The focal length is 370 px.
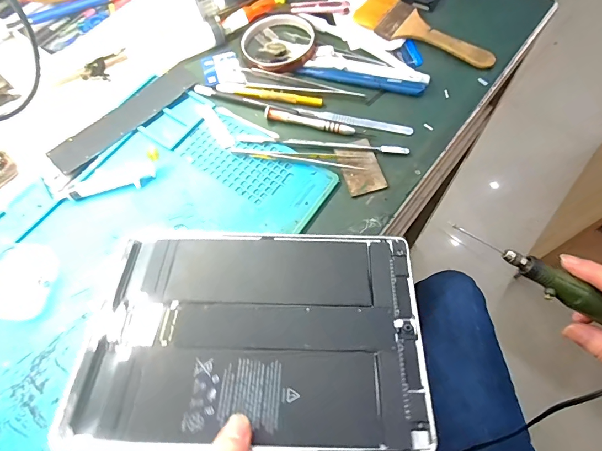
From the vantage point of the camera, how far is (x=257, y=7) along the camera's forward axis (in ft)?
1.51

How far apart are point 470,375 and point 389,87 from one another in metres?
0.36

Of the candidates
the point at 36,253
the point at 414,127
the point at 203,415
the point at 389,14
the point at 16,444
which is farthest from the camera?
the point at 389,14

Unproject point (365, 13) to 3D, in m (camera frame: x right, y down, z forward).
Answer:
(0.074, -0.242, 0.440)

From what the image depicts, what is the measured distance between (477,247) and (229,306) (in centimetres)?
96.6

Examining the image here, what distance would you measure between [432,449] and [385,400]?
41 millimetres

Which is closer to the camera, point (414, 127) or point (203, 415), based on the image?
point (203, 415)

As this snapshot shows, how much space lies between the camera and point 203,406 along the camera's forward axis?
0.824 ft

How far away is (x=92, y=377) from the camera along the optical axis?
0.873ft

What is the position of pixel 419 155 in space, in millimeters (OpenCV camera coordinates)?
(117, -68, 368)

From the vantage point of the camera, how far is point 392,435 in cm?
23.7

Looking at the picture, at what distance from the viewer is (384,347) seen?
0.27 meters

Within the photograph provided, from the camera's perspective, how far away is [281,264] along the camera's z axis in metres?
0.32

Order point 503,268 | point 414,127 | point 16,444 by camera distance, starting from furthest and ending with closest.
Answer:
point 503,268, point 414,127, point 16,444

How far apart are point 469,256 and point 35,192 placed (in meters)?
1.04

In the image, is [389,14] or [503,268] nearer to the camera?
[389,14]

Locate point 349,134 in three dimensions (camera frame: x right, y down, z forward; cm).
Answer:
(4.9, -9.2, 38.2)

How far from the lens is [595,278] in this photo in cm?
25.0

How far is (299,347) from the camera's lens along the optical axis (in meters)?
0.28

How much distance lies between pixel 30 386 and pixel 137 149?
226 millimetres

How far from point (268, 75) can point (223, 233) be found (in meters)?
0.19

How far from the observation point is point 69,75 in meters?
0.44

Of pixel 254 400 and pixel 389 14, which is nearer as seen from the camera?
pixel 254 400
